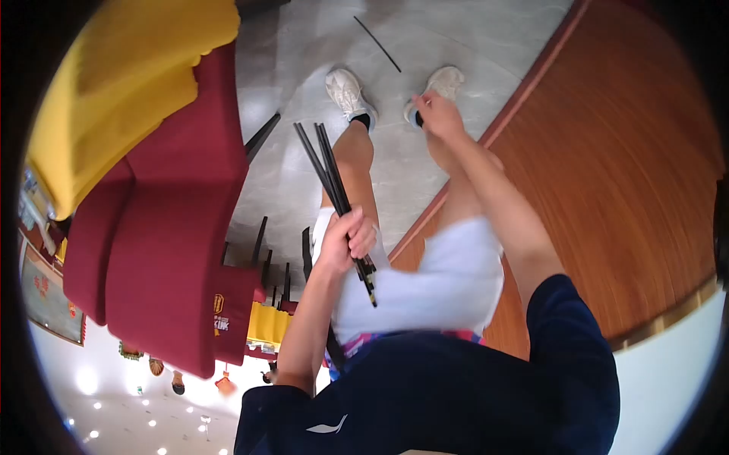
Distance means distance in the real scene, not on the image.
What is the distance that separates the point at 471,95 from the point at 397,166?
1.663ft

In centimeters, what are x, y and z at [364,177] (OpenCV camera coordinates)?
(-2.7, -11.5, 47.7)

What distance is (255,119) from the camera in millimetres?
809

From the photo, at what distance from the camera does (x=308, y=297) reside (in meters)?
0.371

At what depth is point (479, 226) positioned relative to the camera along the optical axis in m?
0.388

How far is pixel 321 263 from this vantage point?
1.186 ft

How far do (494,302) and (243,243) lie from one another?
184.6 centimetres

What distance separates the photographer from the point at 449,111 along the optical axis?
38.7 centimetres

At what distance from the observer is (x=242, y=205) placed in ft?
4.397

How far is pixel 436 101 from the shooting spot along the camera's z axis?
397 millimetres

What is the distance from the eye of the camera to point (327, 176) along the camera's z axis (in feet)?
1.002

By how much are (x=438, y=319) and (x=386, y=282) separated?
0.448 ft

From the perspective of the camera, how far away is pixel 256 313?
156.4cm

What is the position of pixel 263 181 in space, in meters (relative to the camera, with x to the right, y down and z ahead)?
(-0.627, -0.287, 1.163)

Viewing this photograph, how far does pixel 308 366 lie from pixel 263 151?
99.5cm

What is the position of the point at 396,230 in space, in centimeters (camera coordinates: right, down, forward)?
(12.9, -1.6, 157.6)
